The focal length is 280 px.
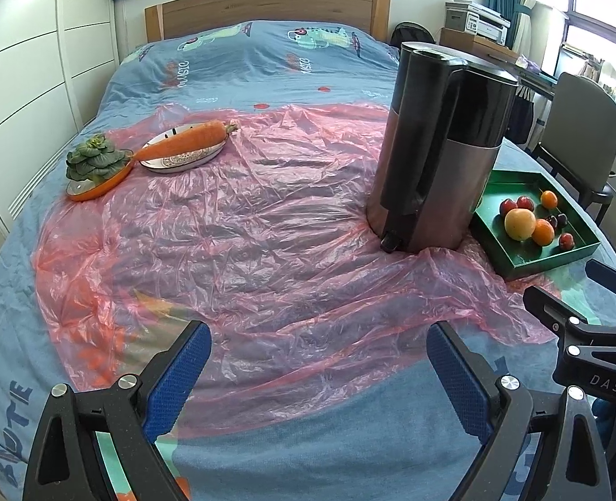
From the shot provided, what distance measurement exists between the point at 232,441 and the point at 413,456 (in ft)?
0.488

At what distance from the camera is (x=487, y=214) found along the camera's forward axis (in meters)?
0.375

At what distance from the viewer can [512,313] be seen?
0.243 m

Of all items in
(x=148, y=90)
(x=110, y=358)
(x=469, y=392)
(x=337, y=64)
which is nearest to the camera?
(x=469, y=392)

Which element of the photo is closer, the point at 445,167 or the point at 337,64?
the point at 445,167

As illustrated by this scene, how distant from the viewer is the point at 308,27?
1048mm

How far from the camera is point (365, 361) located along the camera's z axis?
0.232 meters

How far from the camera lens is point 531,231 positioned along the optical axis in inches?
12.21

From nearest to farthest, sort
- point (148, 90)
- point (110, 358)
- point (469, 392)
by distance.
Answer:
point (469, 392) < point (110, 358) < point (148, 90)

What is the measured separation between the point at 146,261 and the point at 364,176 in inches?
12.98

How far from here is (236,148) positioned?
46.5 cm

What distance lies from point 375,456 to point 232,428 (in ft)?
0.389

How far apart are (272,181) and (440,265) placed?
10.02 inches

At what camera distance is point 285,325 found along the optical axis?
25.2cm

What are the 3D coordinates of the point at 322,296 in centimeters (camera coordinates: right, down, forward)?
(1.4, 4.6, 27.2)

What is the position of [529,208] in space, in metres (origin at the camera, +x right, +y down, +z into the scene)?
(0.379, -0.070, 0.355)

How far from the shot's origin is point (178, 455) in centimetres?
16.2

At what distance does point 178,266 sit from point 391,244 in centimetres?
25.2

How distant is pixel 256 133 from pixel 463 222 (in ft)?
1.395

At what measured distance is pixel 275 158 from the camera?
43.7 cm

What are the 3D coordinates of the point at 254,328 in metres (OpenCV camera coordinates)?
(-0.051, 0.074, 0.249)

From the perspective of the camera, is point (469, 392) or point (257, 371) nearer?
point (469, 392)

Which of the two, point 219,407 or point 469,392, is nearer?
point 469,392
